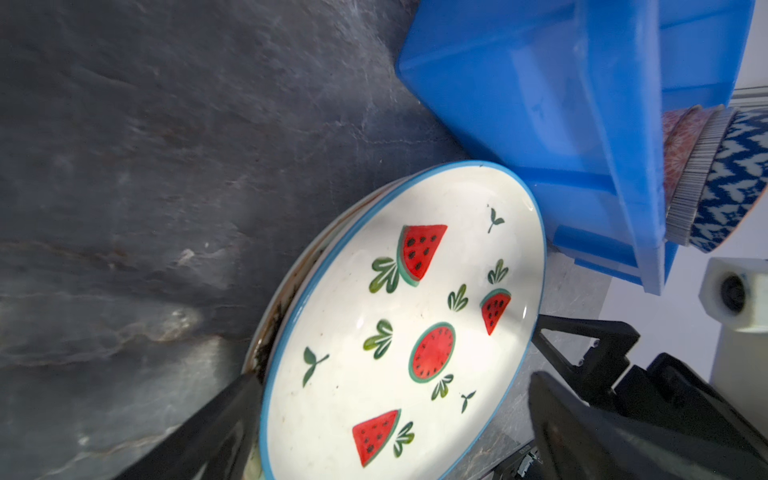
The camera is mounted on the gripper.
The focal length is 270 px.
(1) How far is the cream floral plate near [412, 314] in front of your fingers, counting only the gripper's forward direction? Round it. Write numbers in words.
Solution: Two inches.
(2) left or right of the gripper, the cream floral plate near [412, 314]?
Solution: Right.
